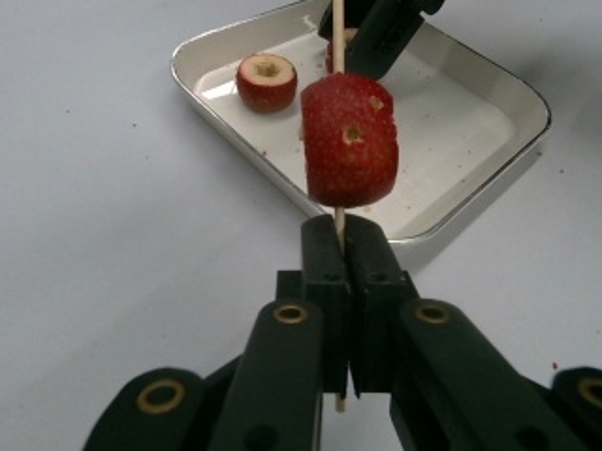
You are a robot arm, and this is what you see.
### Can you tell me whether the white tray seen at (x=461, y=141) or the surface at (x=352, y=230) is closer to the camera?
surface at (x=352, y=230)

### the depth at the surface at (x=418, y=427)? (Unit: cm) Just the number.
6.5

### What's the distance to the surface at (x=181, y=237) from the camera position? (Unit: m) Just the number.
0.157

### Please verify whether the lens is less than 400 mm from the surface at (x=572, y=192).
Yes.

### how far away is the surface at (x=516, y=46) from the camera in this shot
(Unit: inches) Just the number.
11.0

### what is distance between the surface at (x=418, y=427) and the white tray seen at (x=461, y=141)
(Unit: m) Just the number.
0.173

